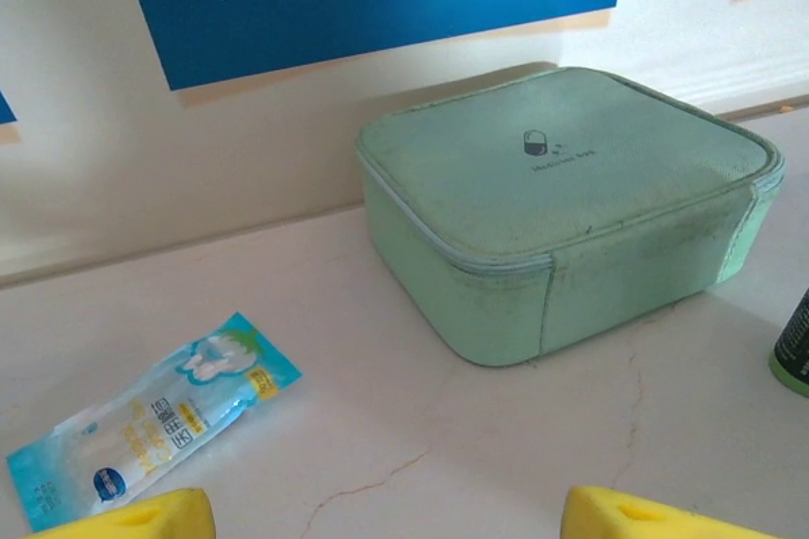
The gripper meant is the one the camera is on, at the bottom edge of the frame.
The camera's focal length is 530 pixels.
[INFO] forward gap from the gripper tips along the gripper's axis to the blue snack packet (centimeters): 20.0
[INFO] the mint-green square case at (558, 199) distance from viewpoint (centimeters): 34.1
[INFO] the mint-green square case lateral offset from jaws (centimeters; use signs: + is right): 11.3
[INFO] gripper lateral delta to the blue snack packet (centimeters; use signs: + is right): -14.2
